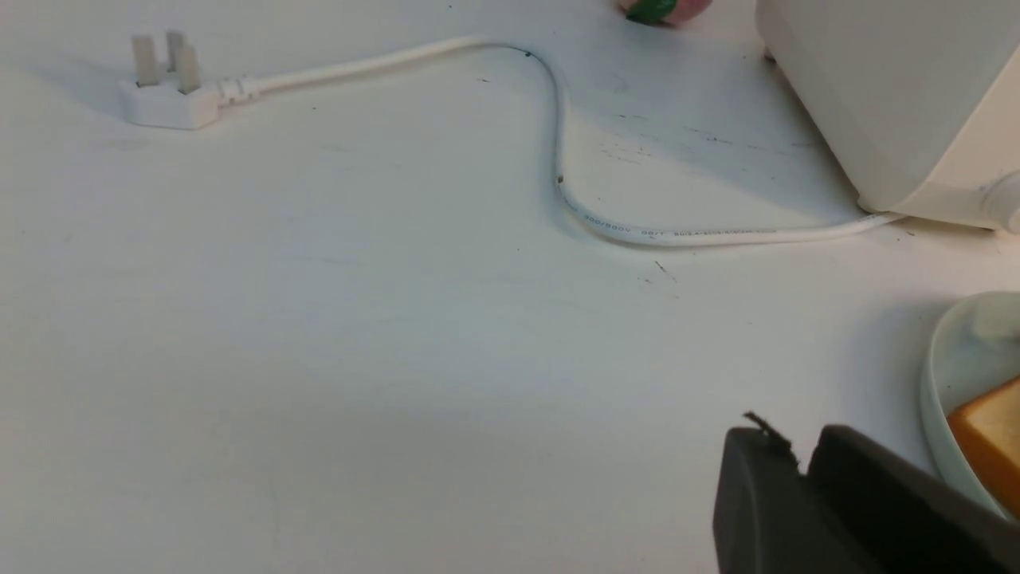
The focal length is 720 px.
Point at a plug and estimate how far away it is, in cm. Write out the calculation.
Position in the image: (168, 100)
Edges: (184, 128), (192, 46)
Apparent size = √((192 - 184)² + (128 - 46)²) = 82 px
Actual size ≈ 3.5 cm
Distance from the camera = focal length · actual size / apparent size = 720 · 3.5 / 82 = 30.7 cm
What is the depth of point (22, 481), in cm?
18.6
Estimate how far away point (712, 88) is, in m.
0.446
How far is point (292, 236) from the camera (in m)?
0.270
